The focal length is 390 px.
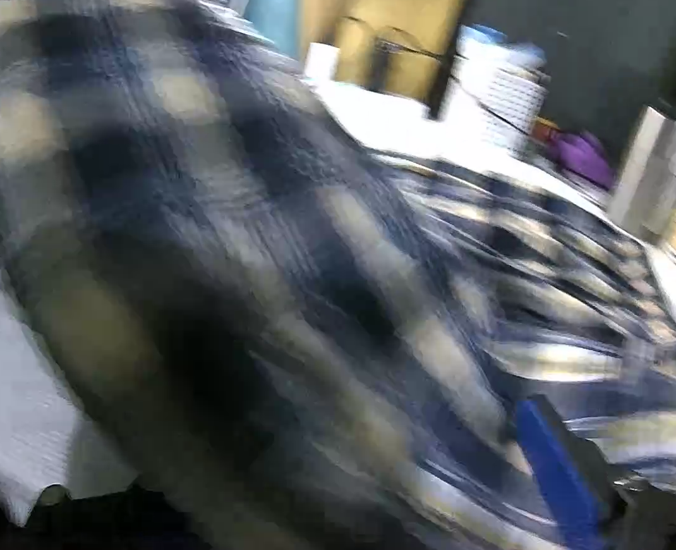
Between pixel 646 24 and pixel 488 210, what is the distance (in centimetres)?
60.2

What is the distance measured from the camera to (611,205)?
379mm

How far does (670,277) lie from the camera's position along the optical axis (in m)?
0.293

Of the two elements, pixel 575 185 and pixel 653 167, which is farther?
pixel 575 185

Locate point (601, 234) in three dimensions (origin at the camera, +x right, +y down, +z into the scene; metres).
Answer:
(0.210, -0.036, 0.260)

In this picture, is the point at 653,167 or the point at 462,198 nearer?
the point at 462,198

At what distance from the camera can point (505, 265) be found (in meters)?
0.203

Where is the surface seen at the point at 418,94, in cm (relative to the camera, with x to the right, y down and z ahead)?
(12.1, -29.2, 56.8)

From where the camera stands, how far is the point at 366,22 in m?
0.501

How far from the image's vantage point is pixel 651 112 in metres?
0.299

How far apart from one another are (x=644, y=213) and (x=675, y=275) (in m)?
0.086

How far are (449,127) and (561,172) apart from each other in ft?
0.581

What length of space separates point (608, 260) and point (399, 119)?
38.3 cm

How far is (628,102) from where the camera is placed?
0.506 m

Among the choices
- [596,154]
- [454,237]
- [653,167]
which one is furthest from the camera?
[596,154]

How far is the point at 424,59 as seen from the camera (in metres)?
0.517

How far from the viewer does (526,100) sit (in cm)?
44.4

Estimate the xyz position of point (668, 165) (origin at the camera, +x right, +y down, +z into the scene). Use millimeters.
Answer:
(353, -129, 298)

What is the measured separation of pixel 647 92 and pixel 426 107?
427 millimetres

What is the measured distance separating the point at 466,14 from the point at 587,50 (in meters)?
0.229

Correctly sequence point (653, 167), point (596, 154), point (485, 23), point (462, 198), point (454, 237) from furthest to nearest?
point (485, 23) > point (596, 154) > point (653, 167) > point (462, 198) > point (454, 237)

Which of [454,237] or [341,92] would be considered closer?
[454,237]

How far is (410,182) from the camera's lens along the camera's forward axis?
291 millimetres
